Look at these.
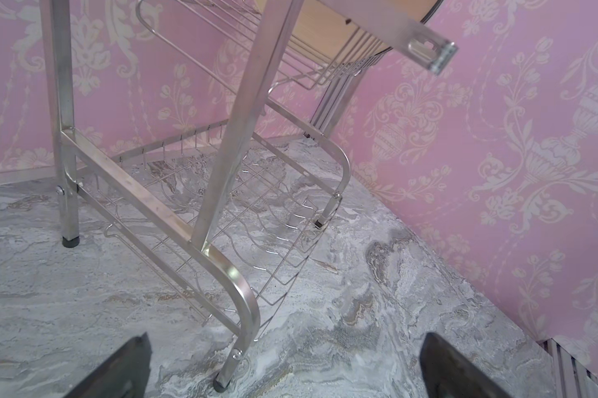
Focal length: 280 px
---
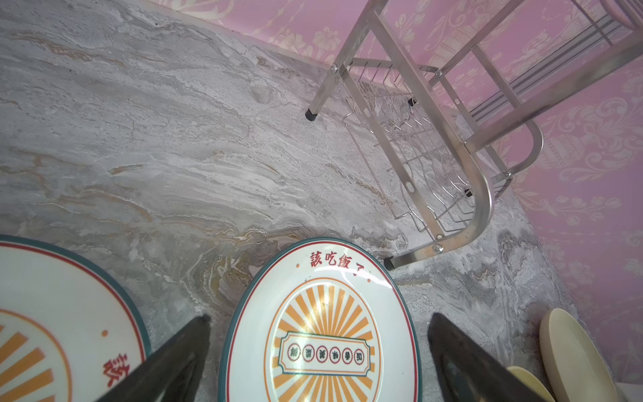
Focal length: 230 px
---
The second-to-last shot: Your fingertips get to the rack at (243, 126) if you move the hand 1 inch to the left, 2 inches up and 4 inches forward.
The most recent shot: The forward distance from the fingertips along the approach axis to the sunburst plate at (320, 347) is 3 inches.
